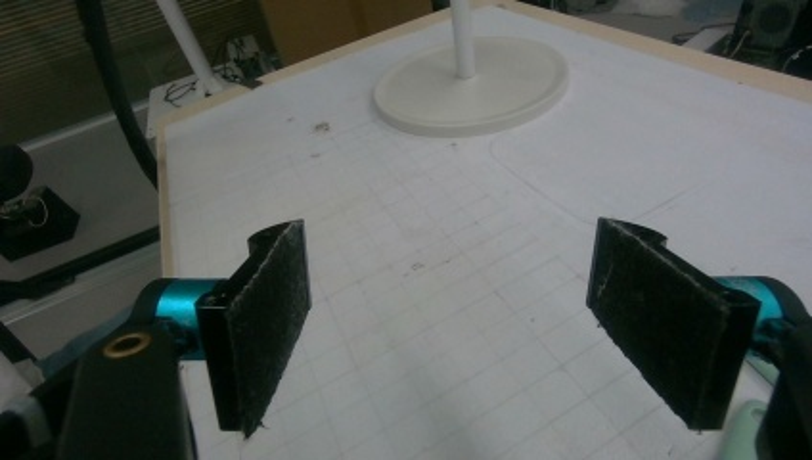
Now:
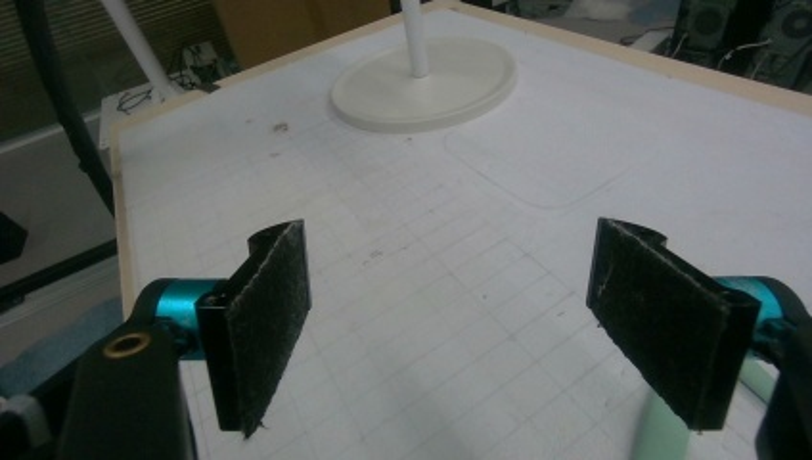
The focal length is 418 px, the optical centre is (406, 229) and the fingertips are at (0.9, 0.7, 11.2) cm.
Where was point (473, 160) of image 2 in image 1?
[522, 169]
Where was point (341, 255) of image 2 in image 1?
[381, 266]
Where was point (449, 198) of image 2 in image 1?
[495, 209]
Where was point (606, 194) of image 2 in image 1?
[668, 213]
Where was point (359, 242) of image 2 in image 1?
[399, 252]
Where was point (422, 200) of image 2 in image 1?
[466, 210]
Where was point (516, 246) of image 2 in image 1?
[567, 266]
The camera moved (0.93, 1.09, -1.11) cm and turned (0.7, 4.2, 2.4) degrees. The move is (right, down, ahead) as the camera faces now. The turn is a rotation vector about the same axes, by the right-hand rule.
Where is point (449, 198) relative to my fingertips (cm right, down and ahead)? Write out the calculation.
Match in image 1: (495, 209)
Lens distortion: small
Corrected for the turn = (495, 209) rotated by (-0.7, -4.2, -2.4) degrees = (463, 211)
Parallax in x = 463 - 449 = 14 px
Pixels from centre = 463 - 406 = 57 px
Depth = (focal length · move right - pixels from centre · move ahead) / parallax = (418 · 0.93 - 57 · (-1.11)) / 14 = (388.74 - (-63.27)) / 14 = 452.01 / 14 = 32.3 cm
Right of the camera = (x - centre x) · depth / focal length = (449 - 406) · 32.3 / 418 = 3.3 cm
Down from the camera = (y - centre y) · depth / focal length = (198 - 229) · 32.3 / 418 = -2.4 cm
Offset = (right, down, depth) - fingertips = (3.3, -2.4, 32.3) - (0.9, 0.7, 11.2) = (2.4, -3.1, 21.1) cm
Would the fingertips close on that exact spot? no
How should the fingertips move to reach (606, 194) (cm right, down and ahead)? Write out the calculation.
Match in image 1: (668, 213)
Lens distortion: small, but the shift is too small to rely on once the turn is undone
Estimated depth ≈ 29.8 cm
Right of the camera = (x - centre x) · depth / focal length = (606 - 406) · 29.8 / 418 = 14.3 cm
Down from the camera = (y - centre y) · depth / focal length = (194 - 229) · 29.8 / 418 = -2.5 cm
Offset = (right, down, depth) - fingertips = (14.3, -2.5, 29.8) - (0.9, 0.7, 11.2) = (13.4, -3.2, 18.6) cm
Would the fingertips close on that exact spot? no
